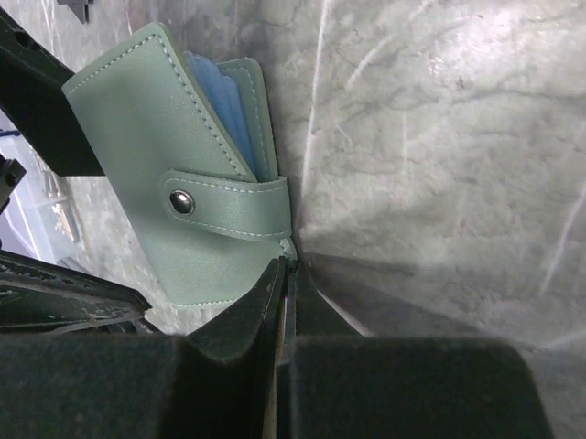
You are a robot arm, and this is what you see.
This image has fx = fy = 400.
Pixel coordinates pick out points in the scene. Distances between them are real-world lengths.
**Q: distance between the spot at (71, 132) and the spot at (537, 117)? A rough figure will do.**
around 18 centimeters

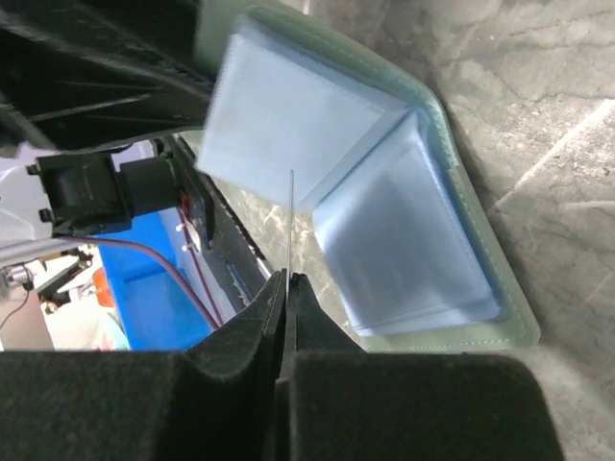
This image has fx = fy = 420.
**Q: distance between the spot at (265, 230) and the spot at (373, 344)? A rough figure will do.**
around 14 centimeters

